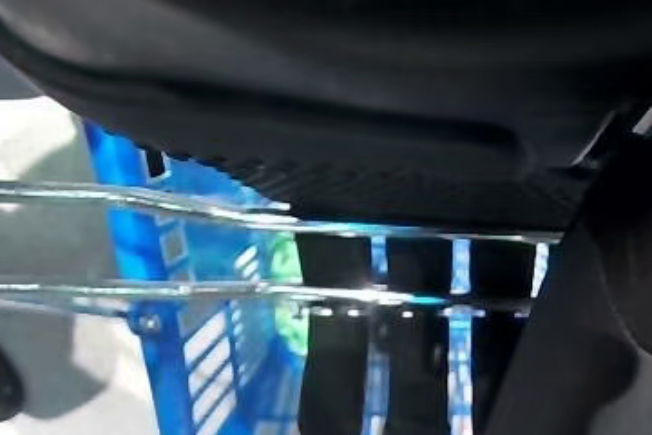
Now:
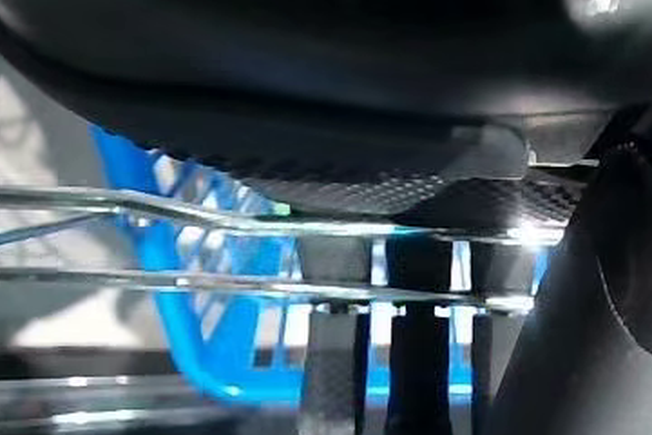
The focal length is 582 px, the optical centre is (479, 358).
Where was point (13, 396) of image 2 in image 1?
out of view
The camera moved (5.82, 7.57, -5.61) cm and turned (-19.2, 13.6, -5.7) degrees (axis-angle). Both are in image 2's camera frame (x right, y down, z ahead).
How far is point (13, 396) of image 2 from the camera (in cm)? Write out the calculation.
Match in image 1: out of view, so can't triangulate
Depth: about 54.8 cm
